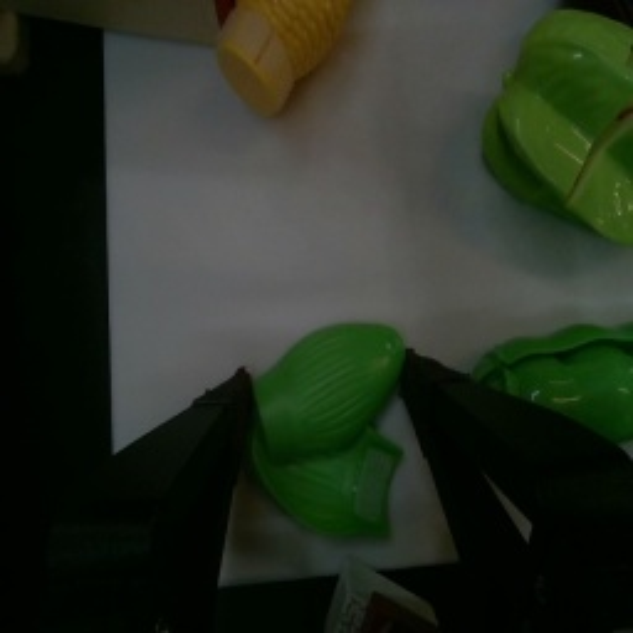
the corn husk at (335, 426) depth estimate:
5 in
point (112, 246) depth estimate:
6 in
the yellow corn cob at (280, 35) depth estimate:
5 in
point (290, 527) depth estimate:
6 in
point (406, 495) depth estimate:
6 in
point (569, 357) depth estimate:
5 in
